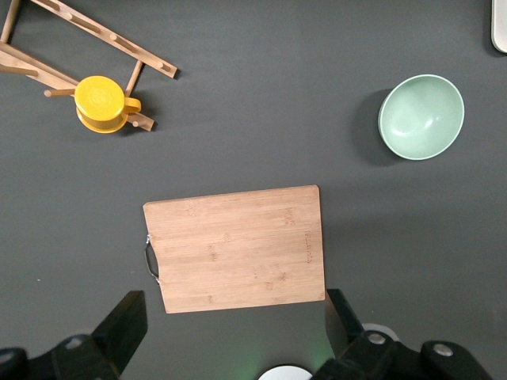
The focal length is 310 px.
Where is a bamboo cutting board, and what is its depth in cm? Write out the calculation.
Pixel: (240, 249)
Edges: (157, 258), (322, 242)
Span in the image = √((322 − 157)² + (258 − 242)²) = 166 px
Actual span ≈ 32.4 cm
Depth = focal length × actual span ÷ span in the image = 310 × 32.4 ÷ 166 = 60.5 cm
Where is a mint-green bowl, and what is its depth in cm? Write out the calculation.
Pixel: (421, 115)
Edges: (394, 89), (449, 144)
Span in the image = √((449 − 394)² + (144 − 89)²) = 78 px
Actual span ≈ 13.0 cm
Depth = focal length × actual span ÷ span in the image = 310 × 13.0 ÷ 78 = 51.7 cm
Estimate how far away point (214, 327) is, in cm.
65.7
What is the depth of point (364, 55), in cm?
52.1
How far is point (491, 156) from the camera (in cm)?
56.0
